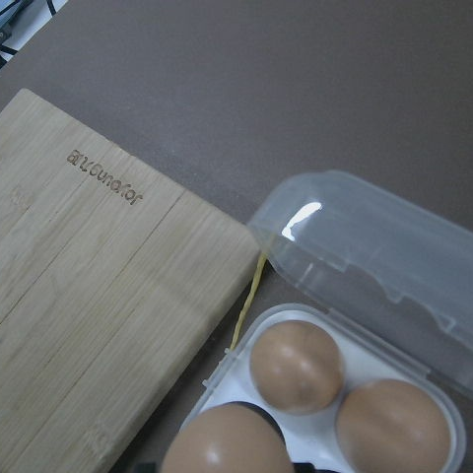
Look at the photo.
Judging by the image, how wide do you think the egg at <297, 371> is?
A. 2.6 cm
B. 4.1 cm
B.
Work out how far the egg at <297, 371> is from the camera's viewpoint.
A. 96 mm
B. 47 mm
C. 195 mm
C.
